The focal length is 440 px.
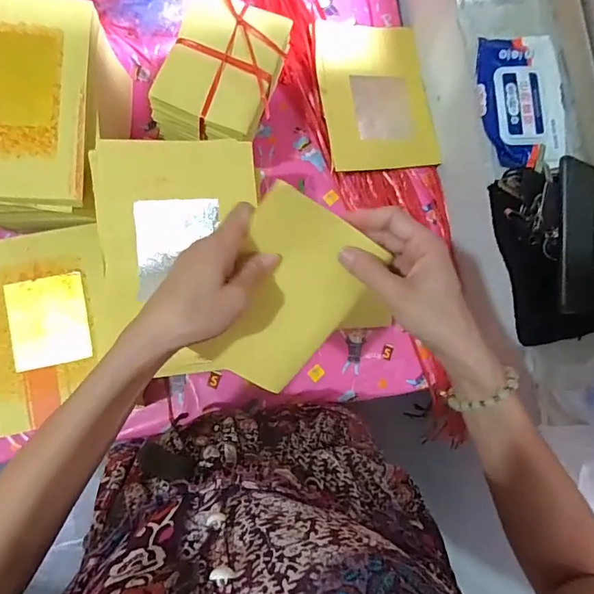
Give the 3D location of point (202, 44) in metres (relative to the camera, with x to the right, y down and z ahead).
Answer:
(-0.112, -0.302, 0.530)

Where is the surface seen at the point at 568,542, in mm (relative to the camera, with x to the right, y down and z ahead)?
(198, 179, 324)

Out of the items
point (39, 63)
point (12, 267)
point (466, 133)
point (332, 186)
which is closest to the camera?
point (39, 63)

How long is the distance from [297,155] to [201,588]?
1.862 feet

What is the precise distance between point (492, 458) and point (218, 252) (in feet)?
0.881

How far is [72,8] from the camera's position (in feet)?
1.616

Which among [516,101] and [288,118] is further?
[288,118]

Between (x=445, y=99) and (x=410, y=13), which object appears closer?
(x=445, y=99)

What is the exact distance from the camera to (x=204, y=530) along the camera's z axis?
28.4cm

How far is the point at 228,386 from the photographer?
608mm

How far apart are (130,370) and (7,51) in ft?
1.357

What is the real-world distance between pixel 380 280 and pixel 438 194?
0.394 m

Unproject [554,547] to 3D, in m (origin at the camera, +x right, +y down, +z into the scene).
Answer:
(0.192, 0.187, 0.331)

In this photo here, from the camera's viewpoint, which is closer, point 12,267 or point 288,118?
point 12,267

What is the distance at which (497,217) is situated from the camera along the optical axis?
1.721 ft

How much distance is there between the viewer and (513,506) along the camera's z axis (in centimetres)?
35.2

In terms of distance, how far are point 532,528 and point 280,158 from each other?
0.540m

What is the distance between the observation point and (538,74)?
0.548 meters

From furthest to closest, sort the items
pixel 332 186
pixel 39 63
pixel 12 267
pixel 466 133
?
pixel 332 186
pixel 466 133
pixel 12 267
pixel 39 63

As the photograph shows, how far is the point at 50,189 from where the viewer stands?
0.469m

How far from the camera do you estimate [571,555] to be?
322 mm

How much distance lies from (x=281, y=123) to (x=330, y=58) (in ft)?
0.380

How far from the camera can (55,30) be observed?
48.8cm
